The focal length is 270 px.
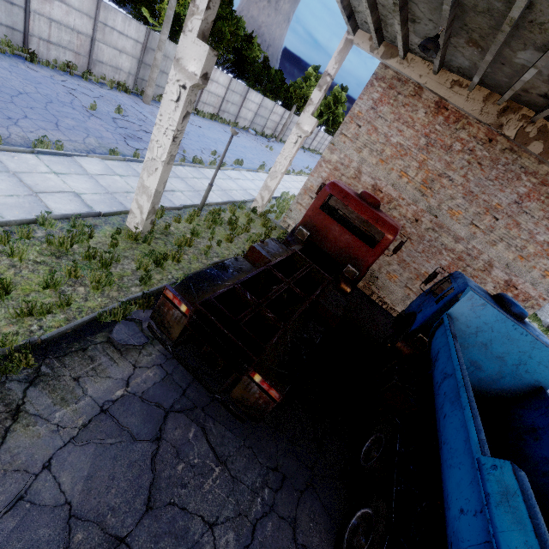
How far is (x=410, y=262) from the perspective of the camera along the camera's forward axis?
39.5ft

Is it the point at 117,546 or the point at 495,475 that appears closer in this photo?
the point at 495,475

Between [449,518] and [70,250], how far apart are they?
8.25 metres

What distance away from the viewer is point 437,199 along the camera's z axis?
10977 mm

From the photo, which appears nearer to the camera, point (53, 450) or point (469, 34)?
point (53, 450)

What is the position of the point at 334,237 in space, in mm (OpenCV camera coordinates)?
(2012, -1260, 9266)

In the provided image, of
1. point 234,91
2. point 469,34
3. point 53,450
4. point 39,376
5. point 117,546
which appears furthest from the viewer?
point 234,91

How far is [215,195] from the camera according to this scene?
12766mm

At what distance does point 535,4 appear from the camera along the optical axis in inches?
196

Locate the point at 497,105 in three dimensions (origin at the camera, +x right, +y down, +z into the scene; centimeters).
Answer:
(722, -550, 891)

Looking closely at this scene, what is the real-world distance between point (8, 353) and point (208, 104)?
2656 cm

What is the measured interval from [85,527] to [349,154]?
1313cm

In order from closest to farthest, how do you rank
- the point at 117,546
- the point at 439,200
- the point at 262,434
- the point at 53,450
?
the point at 117,546 < the point at 53,450 < the point at 262,434 < the point at 439,200

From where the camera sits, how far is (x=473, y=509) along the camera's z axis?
123 inches

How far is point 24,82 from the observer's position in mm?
11227

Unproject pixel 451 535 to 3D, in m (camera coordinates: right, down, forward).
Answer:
(2.15, 3.17, 3.33)

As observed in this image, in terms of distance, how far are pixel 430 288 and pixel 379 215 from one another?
320 centimetres

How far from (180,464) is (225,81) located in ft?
93.6

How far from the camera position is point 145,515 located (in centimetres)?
364

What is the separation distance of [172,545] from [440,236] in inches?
485

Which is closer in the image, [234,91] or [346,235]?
[346,235]

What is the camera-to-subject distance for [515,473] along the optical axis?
9.45 feet

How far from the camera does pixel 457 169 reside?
410 inches
